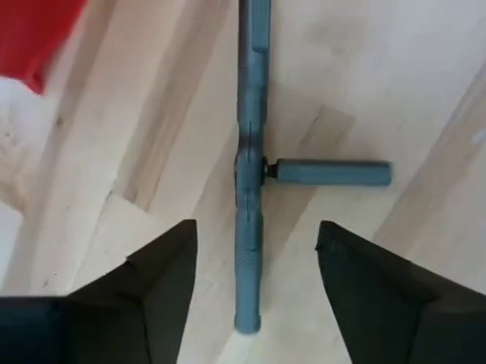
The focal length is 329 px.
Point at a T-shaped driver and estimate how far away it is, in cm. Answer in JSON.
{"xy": [248, 173], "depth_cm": 12.9}
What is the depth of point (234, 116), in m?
0.136
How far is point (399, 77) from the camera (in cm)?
12.1
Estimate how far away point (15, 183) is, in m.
0.173
